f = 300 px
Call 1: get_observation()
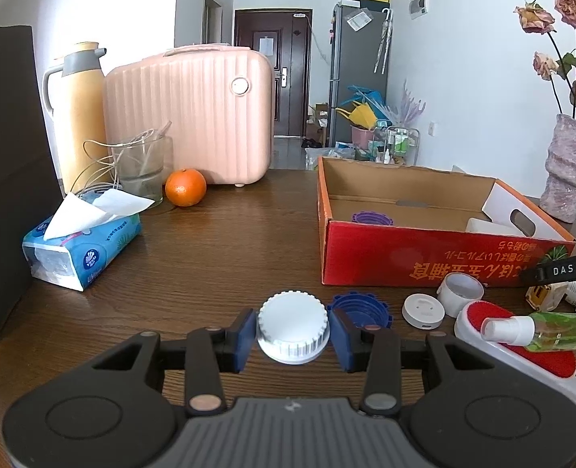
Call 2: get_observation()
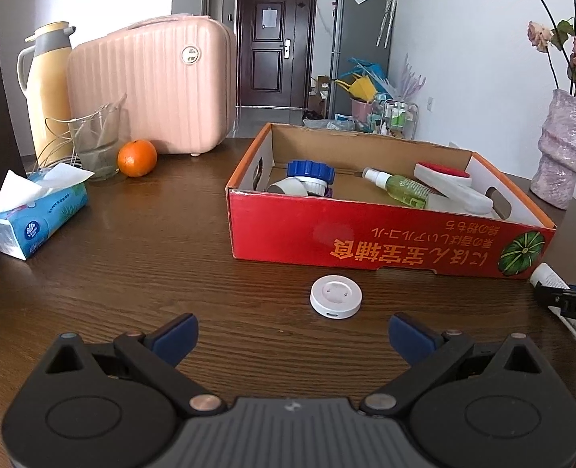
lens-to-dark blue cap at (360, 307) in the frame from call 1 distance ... 243 millimeters
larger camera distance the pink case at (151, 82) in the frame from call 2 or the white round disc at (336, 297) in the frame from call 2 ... The pink case
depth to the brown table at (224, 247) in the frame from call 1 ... 351 millimeters
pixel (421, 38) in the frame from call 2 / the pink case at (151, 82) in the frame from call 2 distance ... 2075 millimeters
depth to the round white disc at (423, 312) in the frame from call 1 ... 244 millimeters
